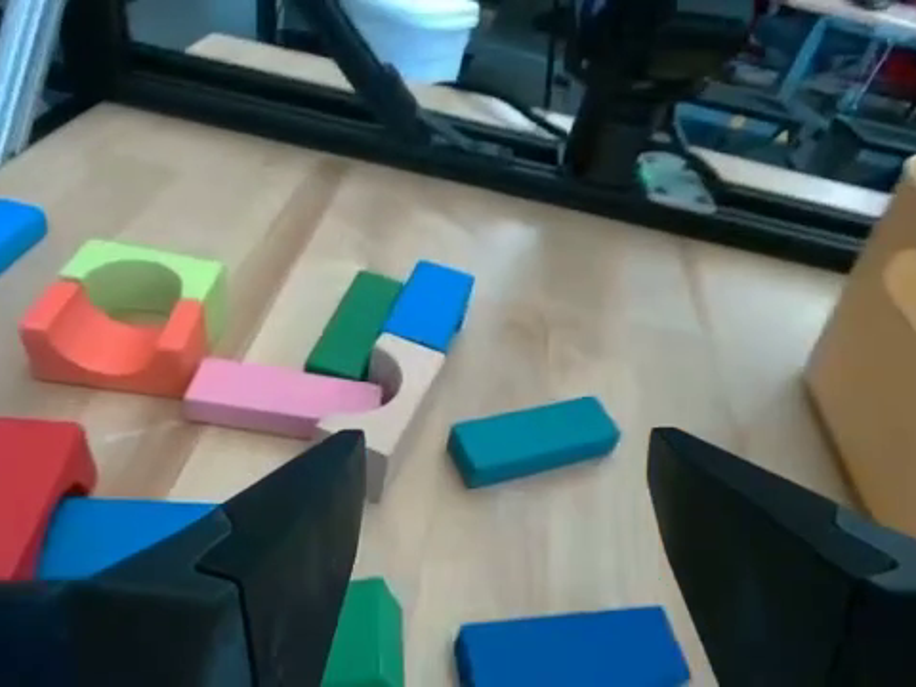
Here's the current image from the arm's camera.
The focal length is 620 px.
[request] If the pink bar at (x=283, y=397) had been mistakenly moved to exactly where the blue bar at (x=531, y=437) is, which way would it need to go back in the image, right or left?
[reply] left
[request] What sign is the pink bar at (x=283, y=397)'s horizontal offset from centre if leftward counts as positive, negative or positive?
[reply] positive
